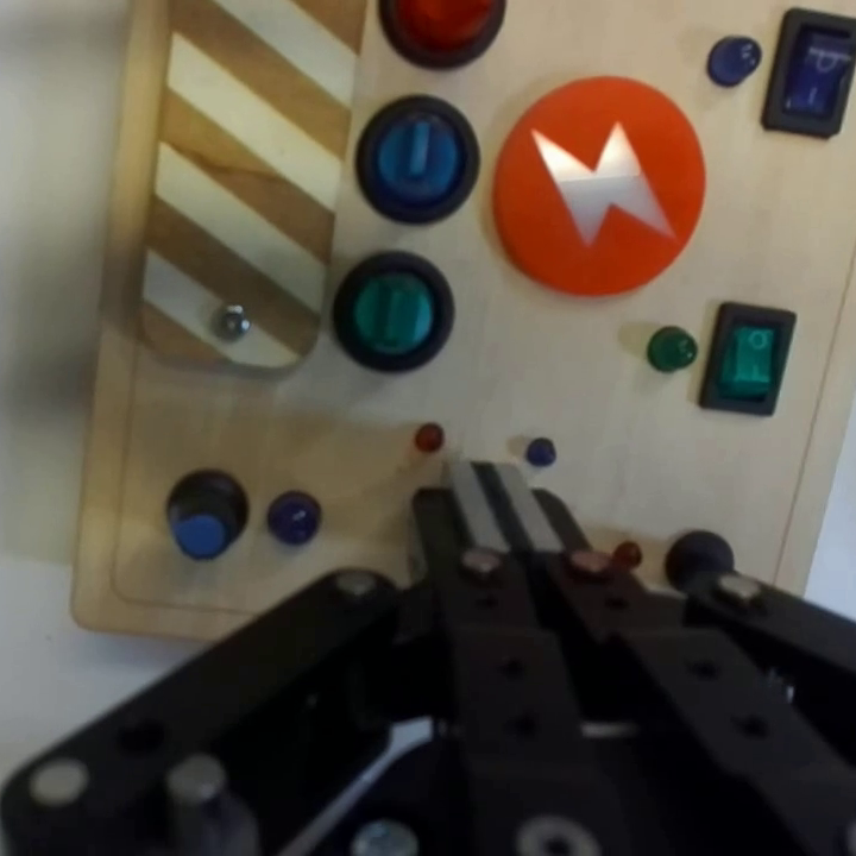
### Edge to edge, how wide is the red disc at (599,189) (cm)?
3.9 cm

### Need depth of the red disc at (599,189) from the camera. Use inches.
6.3 in

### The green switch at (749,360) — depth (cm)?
16.9 cm

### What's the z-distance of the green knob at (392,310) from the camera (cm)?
16.0 cm

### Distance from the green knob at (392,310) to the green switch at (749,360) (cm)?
7.1 cm

